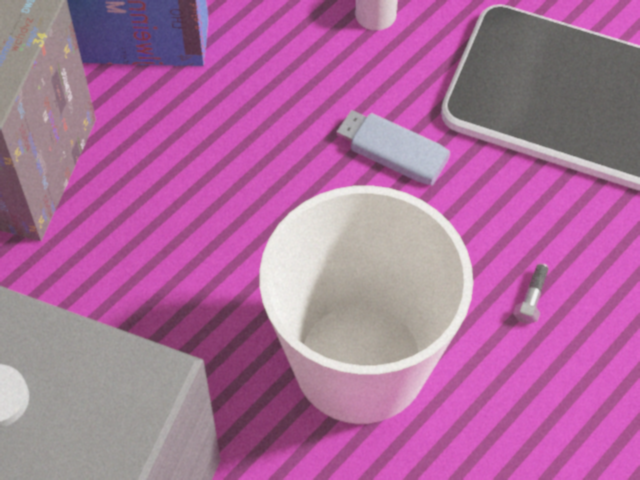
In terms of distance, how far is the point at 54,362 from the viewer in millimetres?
465

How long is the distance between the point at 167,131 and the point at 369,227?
137 millimetres

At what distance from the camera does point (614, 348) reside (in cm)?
58.1

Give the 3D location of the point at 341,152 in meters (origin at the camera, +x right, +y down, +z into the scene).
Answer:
(0.010, -0.041, 0.630)

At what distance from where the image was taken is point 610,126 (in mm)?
628

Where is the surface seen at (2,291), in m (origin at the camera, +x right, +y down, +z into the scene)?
(-0.112, 0.018, 0.479)

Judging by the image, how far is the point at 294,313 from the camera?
0.556m

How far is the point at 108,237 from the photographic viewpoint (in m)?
0.607

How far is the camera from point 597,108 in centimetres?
63.3

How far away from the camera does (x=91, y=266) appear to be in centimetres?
60.0

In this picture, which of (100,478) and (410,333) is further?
(410,333)

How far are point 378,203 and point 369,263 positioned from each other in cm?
3.9

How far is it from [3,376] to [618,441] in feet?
0.835

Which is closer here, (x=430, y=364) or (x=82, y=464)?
(x=82, y=464)

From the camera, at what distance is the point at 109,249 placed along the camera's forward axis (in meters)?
0.604

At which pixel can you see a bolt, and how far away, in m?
[532, 296], 0.584 m

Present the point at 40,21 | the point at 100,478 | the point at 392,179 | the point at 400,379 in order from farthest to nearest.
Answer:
the point at 392,179
the point at 40,21
the point at 400,379
the point at 100,478

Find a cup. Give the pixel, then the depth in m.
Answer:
(364, 298), 0.582 m

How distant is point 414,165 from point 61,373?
0.710ft
